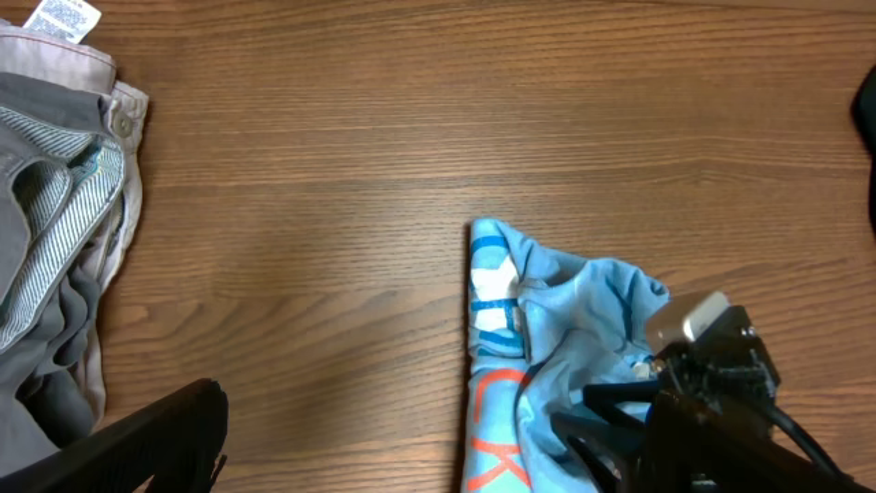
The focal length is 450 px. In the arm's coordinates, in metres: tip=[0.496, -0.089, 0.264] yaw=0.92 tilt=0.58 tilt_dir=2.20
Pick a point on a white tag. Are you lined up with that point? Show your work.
White tag: at (65, 19)
Where the gripper would land: (376, 319)
Gap right in the picture ≈ -0.241 m
Gap up in the picture ≈ 0.224 m
Picture right, in the arm's axes = (cos(yaw), sin(yaw)) = (cos(0.92), sin(0.92)) = (0.606, 0.796)
Picture up, in the arm's axes = (-sin(yaw), cos(yaw)) = (-0.796, 0.606)
Move = gap right × picture right + gap up × picture up = -0.241 × (0.606, 0.796) + 0.224 × (-0.796, 0.606) = (-0.324, -0.056) m
New position = tip + move = (0.496, -0.089) + (-0.324, -0.056) = (0.172, -0.145) m
Distance to move = √((-0.324)² + (-0.056)²) = 0.329 m
Lined up (within 0.02 m)? 0.329 ≥ 0.02, so no
